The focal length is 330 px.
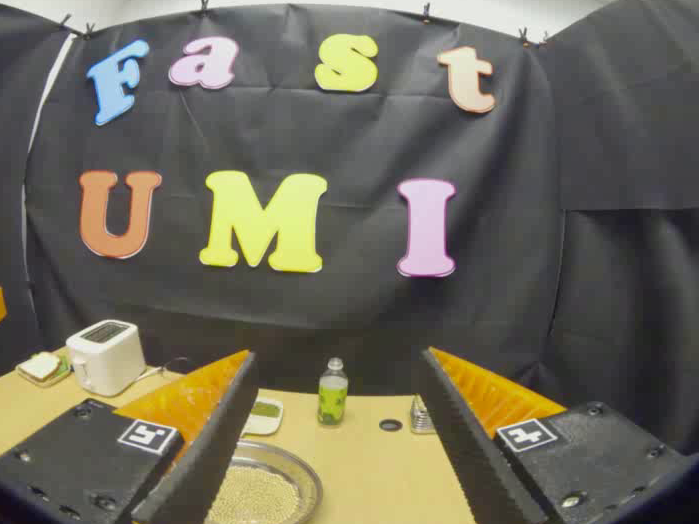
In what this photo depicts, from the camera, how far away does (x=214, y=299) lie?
863mm

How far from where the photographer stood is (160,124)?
766mm

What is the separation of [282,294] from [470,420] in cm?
83.0

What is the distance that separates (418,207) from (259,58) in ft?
2.495

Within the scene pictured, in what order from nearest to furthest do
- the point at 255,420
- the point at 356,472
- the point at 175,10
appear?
1. the point at 356,472
2. the point at 255,420
3. the point at 175,10

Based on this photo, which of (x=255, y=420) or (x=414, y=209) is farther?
(x=414, y=209)

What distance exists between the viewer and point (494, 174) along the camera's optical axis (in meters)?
0.882

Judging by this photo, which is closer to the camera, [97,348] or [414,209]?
[97,348]

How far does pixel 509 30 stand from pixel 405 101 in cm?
71.2

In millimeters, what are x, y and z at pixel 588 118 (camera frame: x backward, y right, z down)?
(-727, 800, -502)

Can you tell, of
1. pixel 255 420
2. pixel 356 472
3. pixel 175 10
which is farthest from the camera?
pixel 175 10

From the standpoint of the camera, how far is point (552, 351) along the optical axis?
872mm

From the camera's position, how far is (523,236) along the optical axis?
90.5 cm

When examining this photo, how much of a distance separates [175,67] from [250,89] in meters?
0.304

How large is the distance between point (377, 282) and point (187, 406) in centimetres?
82.3

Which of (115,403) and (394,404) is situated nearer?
(115,403)

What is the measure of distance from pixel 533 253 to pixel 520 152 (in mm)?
373

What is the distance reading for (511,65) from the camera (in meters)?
0.847

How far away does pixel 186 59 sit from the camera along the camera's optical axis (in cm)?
76.5

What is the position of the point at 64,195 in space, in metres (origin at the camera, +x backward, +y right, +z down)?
(-0.723, -0.947, -0.222)

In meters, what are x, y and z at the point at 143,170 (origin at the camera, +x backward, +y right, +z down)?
(-0.770, -0.614, -0.296)

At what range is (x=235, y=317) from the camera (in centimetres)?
87.4

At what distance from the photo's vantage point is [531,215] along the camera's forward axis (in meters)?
0.900
